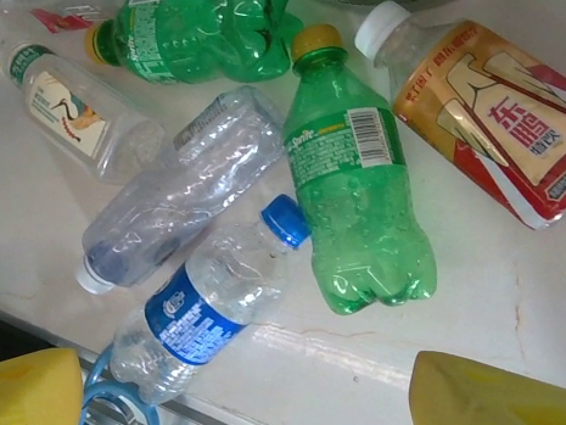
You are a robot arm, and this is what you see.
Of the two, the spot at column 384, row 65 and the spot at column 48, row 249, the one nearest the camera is the spot at column 384, row 65.
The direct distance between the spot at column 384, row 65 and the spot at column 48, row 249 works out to 311mm.
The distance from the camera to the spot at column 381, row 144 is 243mm.
